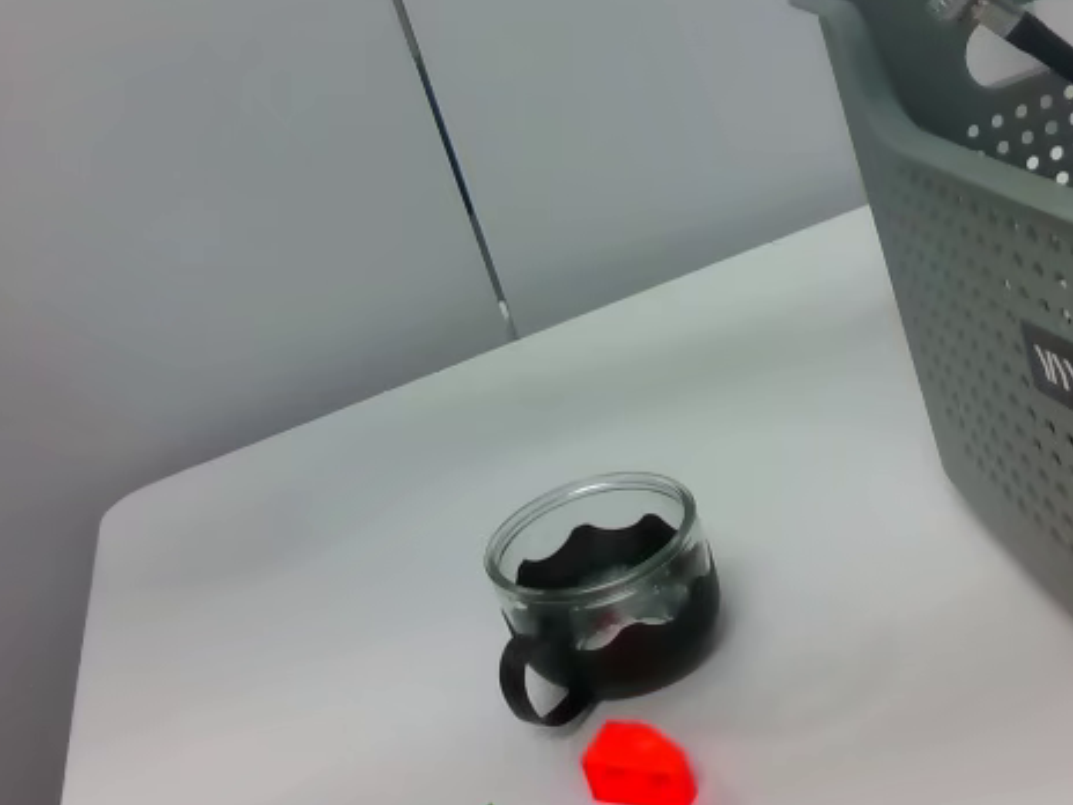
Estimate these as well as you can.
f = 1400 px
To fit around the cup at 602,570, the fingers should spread 7.4 cm.
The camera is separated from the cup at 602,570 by 49.9 cm.
